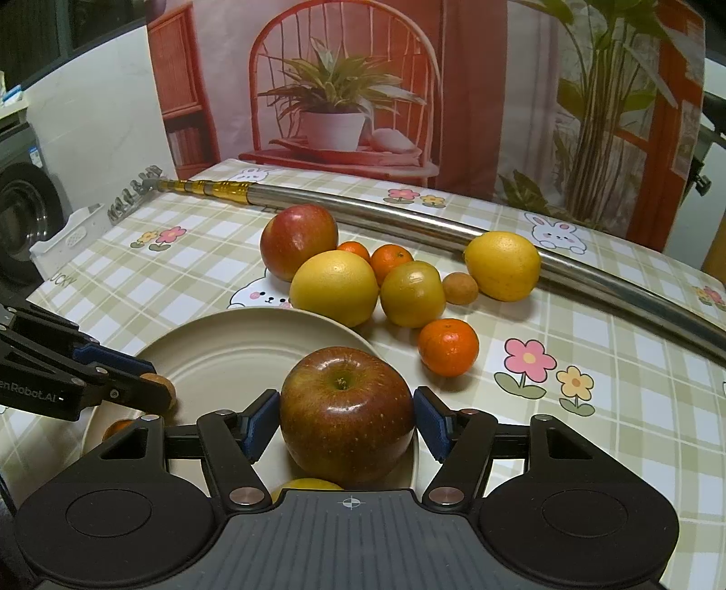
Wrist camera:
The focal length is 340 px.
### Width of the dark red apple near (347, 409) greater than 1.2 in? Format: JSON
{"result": true}

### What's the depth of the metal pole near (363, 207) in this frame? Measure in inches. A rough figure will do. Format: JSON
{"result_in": 13}

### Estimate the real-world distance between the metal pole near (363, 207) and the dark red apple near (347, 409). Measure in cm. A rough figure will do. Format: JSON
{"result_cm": 26}

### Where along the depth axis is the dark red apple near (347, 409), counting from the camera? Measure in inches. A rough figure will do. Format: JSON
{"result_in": 5}

